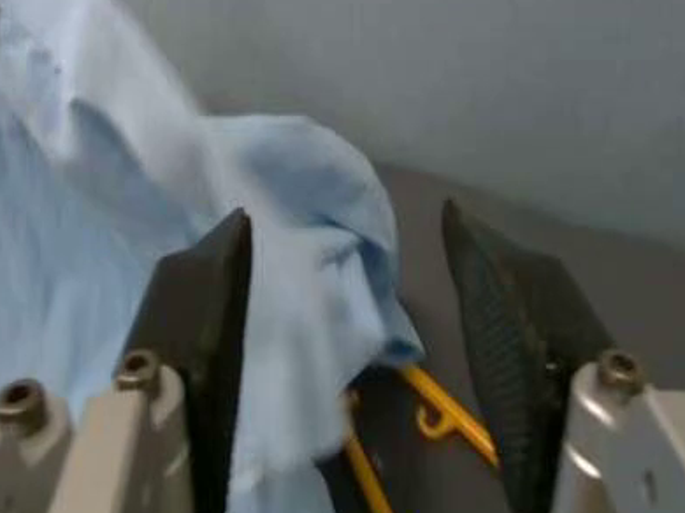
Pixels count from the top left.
how far between the spot at column 443, row 399 and the spot at column 640, row 134
(1) 12 cm
(2) 23 cm
(2)
Work out how far the spot at column 531, row 216 is from the camera's viewpoint.
(1) 97 cm
(2) 53 cm
(2)
Report the point-to-point distance between the spot at column 141, row 0 and the spot at column 404, row 471.
(1) 88 cm
(2) 47 cm
(3) 163 cm
(4) 305 cm
(2)
Can you tell how far the spot at column 640, row 134 is from the camera?
(1) 26 cm
(2) 47 cm
(2)
What depth would a depth sensor at the camera report for the spot at column 141, row 0?
(1) 100 cm
(2) 61 cm
(3) 37 cm
(2)
I'd like the distance from the camera to the spot at column 404, row 471.
(1) 38 cm
(2) 129 cm
(3) 86 cm
(4) 57 cm
(1)
